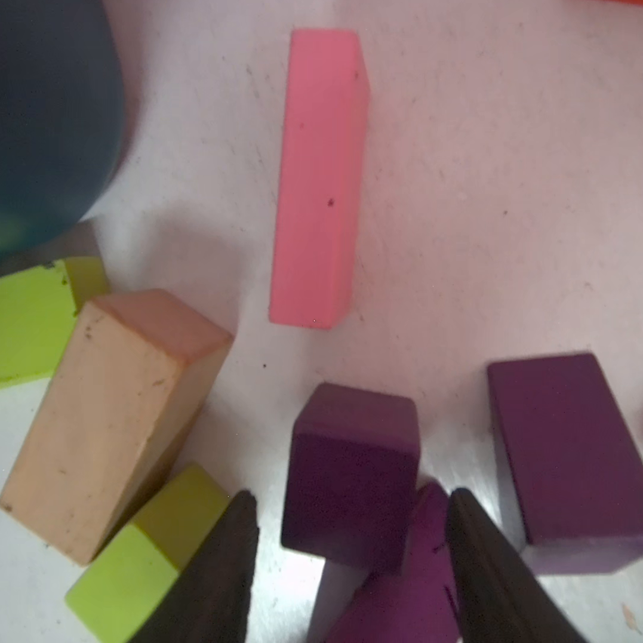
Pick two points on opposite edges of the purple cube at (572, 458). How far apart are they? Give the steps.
Real size ≈ 3.2 cm
Edges: (505, 488), (629, 434)
Apparent size = √((629 − 505)² + (488 − 434)²) = 135 px
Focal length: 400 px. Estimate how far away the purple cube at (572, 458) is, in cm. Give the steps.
Depth = focal length × real size ÷ apparent size = 400 × 3.2 ÷ 135 = 9.5 cm
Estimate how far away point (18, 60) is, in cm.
7.9
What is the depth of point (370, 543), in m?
0.094
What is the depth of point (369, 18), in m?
0.112
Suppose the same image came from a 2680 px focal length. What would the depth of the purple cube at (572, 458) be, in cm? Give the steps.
Depth = focal length × real size ÷ apparent size = 2680 × 3.2 ÷ 135 = 63.5 cm
